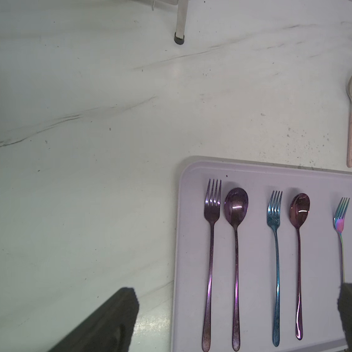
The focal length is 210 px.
Which is closer to the camera if you compare the point at (202, 341) and the tray seen at (324, 182)?
the point at (202, 341)
i need the depth for the point at (0, 9)
In centimeters, please.
32.4cm
Which is closer to where the photo was taken from, the point at (23, 349) or the point at (337, 278)?
the point at (23, 349)
Check which of the point at (78, 218) and the point at (240, 57) is farther from the camera.
the point at (240, 57)
What is the distance between the camera and the unpaired fork seen at (340, 220) in centimeters?
32.5cm
What depth would a depth sensor at the camera report for the point at (41, 66) in centimeters?
31.9cm
